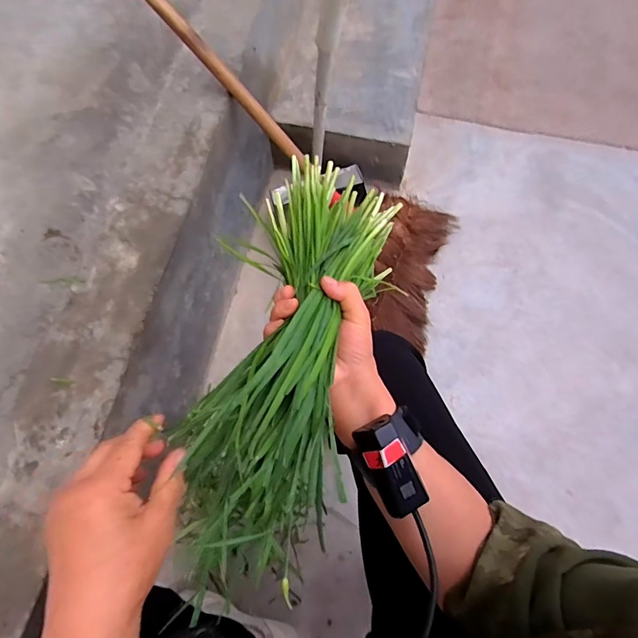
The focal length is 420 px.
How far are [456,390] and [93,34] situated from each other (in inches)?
36.81

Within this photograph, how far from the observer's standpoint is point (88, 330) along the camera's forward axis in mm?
545

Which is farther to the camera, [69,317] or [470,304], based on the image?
[470,304]

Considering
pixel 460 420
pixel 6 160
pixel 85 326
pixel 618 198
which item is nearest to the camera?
pixel 85 326

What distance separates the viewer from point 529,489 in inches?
31.45

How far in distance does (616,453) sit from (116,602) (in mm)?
930

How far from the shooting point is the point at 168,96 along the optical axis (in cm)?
68.0

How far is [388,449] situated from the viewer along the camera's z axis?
30.7 centimetres

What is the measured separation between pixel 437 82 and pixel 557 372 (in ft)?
2.750

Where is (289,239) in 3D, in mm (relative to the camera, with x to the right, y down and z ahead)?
(-27, -73, 388)

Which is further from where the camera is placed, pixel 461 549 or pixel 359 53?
pixel 359 53

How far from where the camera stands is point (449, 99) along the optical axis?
3.817 feet

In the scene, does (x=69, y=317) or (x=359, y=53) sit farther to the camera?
(x=359, y=53)

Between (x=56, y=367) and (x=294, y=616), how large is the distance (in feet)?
1.886

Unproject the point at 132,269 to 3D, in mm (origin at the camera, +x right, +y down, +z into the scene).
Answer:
(-250, -67, 572)

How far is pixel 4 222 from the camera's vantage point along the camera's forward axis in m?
0.601

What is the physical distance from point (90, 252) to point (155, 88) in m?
0.305

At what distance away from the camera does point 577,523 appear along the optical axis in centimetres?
78.2

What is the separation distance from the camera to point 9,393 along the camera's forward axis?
0.520m

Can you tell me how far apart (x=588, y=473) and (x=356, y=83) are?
0.933 meters

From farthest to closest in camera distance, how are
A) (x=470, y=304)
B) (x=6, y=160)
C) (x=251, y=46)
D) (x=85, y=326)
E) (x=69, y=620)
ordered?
(x=470, y=304)
(x=251, y=46)
(x=6, y=160)
(x=85, y=326)
(x=69, y=620)

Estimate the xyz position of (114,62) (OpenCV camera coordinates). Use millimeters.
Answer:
(-341, -428, 710)

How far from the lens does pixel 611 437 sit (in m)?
0.844
